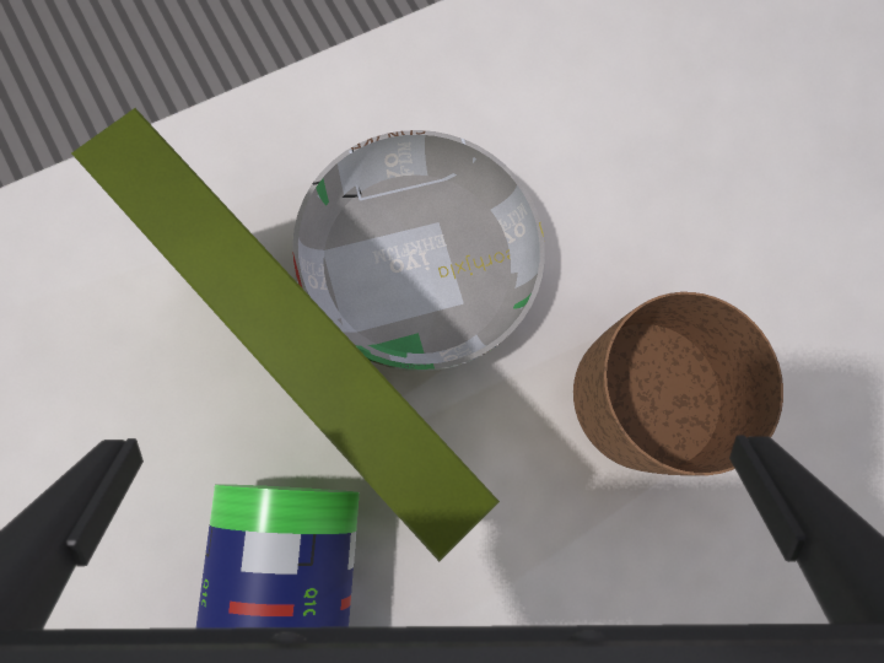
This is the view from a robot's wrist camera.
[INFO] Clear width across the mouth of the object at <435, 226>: 0.108 meters
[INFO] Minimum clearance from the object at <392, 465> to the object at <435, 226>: 0.005 meters
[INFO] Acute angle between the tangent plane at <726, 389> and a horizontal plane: 86 deg
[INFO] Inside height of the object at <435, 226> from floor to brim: 0.023 meters
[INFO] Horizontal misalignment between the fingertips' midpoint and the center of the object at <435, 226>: 0.096 meters
